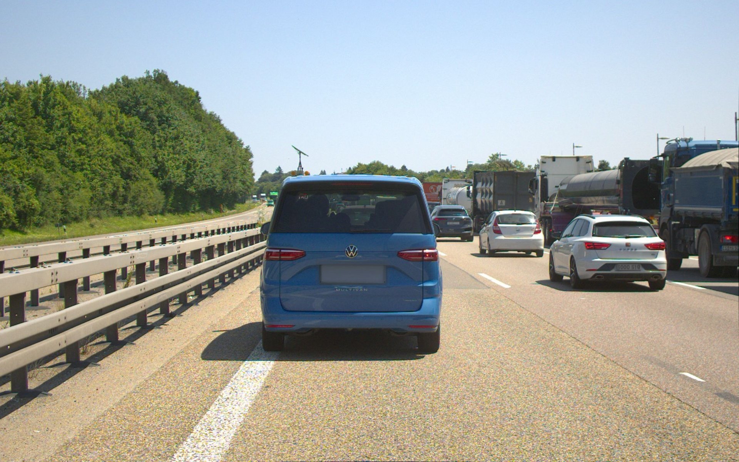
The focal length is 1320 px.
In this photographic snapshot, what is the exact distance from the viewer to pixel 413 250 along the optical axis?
12976 millimetres

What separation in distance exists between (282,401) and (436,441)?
2201mm

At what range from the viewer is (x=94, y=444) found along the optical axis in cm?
859

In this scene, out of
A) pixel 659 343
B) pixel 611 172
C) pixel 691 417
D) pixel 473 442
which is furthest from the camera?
pixel 611 172

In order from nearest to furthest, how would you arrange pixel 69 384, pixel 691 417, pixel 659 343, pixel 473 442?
pixel 473 442, pixel 691 417, pixel 69 384, pixel 659 343

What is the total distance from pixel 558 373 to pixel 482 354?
5.52 ft

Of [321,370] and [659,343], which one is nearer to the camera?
[321,370]

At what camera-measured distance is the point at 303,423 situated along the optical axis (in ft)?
30.8

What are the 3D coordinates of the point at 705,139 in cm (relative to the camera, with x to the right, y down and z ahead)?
(860, -220, 3352)

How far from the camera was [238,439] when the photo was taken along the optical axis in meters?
8.76

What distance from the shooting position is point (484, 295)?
23.3 metres

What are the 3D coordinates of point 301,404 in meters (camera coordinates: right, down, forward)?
(-0.51, 1.38, 10.30)

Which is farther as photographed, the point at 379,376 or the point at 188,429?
the point at 379,376

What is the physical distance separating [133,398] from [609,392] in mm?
3959

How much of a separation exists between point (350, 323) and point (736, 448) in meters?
5.04

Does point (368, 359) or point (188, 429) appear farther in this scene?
point (368, 359)

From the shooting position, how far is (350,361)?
1328 cm

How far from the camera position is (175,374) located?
39.9 feet

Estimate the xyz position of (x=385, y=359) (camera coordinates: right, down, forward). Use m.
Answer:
(0.19, 1.35, 13.48)

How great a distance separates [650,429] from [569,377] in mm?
2713

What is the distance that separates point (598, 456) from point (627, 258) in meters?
16.1

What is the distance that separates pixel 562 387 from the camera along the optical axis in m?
11.4

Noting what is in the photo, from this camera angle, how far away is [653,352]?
1411 cm
